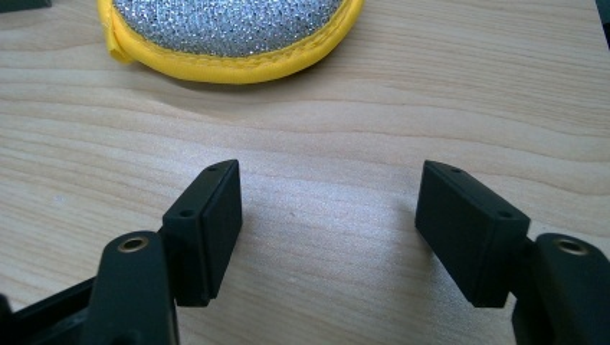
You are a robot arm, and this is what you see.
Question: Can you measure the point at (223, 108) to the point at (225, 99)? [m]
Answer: They're about 0.005 meters apart.

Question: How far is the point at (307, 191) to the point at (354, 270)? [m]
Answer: 0.032 meters

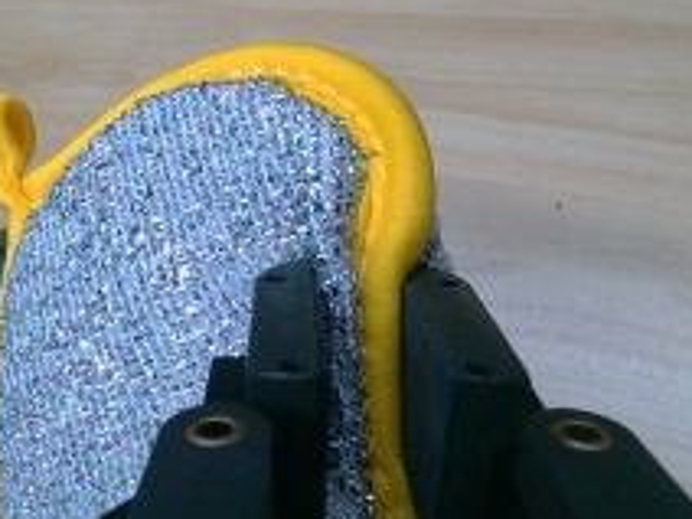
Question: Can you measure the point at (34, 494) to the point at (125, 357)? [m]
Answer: They're about 0.034 meters apart.

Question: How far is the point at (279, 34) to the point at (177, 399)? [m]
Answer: 0.241 meters

